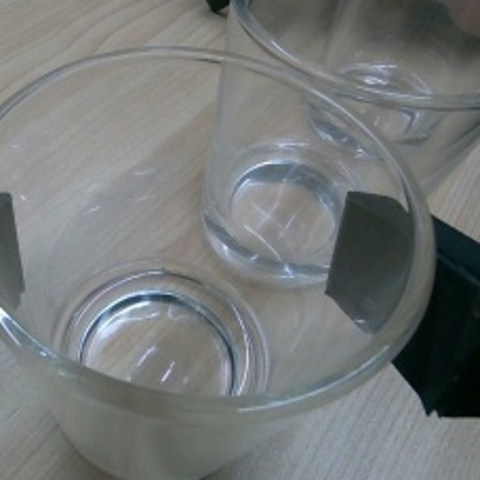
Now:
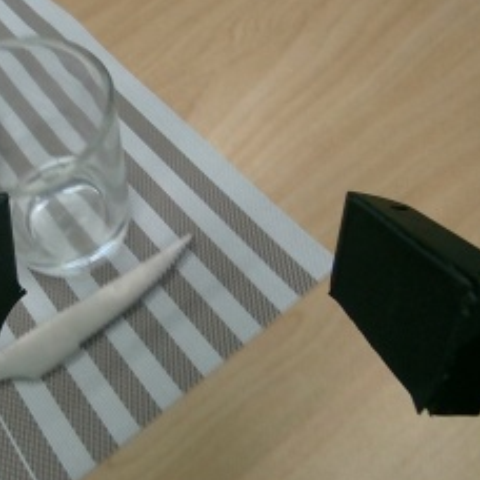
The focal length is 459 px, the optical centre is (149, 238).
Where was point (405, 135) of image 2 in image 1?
out of view
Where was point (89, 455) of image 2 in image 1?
out of view
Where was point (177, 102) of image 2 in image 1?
out of view
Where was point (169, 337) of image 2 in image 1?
out of view
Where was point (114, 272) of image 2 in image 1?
out of view
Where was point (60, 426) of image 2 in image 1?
out of view
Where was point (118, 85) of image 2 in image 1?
out of view
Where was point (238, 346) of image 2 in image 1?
out of view
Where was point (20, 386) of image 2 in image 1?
out of view
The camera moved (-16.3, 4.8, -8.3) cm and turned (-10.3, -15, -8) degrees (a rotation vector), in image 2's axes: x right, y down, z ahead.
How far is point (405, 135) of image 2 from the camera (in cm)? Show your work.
In image 1: out of view, so can't triangulate
Estimated depth ≈ 24.3 cm
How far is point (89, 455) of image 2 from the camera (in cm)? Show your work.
In image 1: out of view, so can't triangulate
Estimated depth ≈ 18.8 cm
